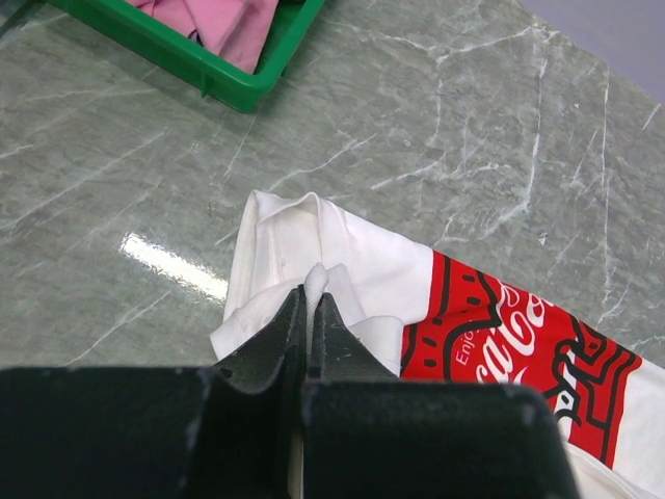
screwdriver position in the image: Not in the image.
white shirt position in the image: (364, 261)
